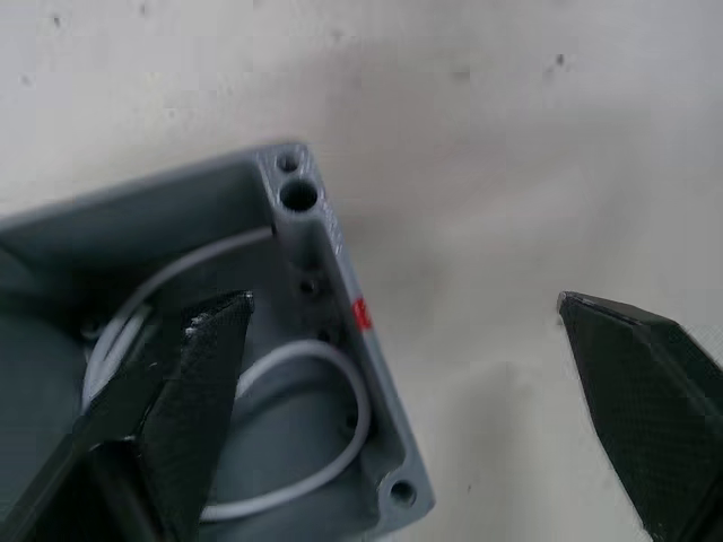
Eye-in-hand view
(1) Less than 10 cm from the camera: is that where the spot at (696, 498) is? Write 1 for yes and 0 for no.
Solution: 1
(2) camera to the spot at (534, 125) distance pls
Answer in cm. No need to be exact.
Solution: 14 cm
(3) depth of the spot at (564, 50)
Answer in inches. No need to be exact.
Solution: 6 in
